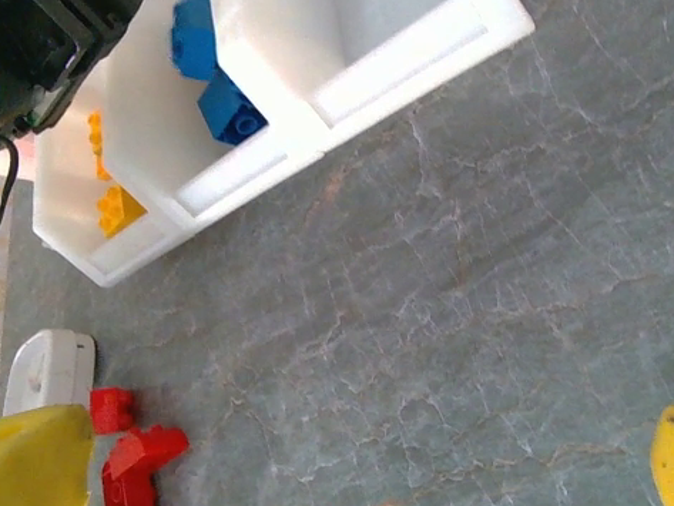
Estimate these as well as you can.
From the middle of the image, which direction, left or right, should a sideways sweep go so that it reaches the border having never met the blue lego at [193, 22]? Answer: right
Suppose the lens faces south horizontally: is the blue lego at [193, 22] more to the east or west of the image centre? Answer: east
